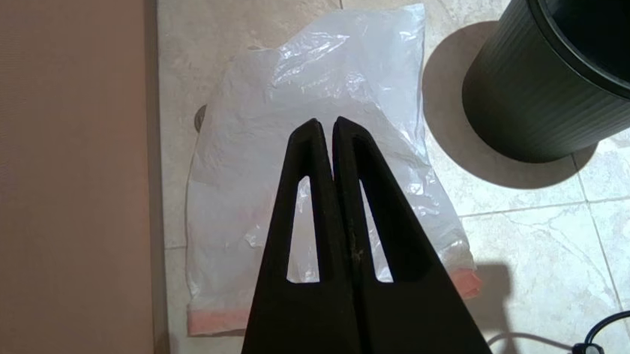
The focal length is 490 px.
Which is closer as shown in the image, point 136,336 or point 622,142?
point 136,336

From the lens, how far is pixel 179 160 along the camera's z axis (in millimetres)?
674

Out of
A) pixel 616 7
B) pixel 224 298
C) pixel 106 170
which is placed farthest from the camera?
pixel 616 7

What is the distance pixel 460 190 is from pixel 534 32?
0.904 ft

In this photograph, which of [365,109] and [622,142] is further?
[622,142]

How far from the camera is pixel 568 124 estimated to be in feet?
1.90

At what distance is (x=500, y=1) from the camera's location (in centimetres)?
83.8

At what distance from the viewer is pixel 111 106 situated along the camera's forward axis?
50.1cm

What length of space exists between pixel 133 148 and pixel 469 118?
0.49 m

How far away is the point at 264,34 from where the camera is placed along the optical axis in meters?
0.77

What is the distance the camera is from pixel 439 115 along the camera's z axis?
75.3cm

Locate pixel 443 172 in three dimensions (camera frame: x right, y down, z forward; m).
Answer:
(0.183, -0.006, 0.724)

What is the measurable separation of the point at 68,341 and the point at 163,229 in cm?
29.0

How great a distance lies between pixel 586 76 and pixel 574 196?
301mm

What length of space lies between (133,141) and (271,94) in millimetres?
179

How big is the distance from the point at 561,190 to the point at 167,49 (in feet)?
2.03

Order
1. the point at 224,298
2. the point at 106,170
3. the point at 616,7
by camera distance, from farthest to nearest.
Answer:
the point at 616,7 → the point at 224,298 → the point at 106,170

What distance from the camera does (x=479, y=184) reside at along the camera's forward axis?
72.3cm

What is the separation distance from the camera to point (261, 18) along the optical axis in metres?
0.78

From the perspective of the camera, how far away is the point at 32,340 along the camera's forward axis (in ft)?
1.02

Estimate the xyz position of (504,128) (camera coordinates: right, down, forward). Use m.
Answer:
(0.252, -0.065, 0.675)

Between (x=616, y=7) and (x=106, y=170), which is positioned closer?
(x=106, y=170)

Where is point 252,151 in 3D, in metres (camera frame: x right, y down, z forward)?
(-0.074, -0.029, 0.560)
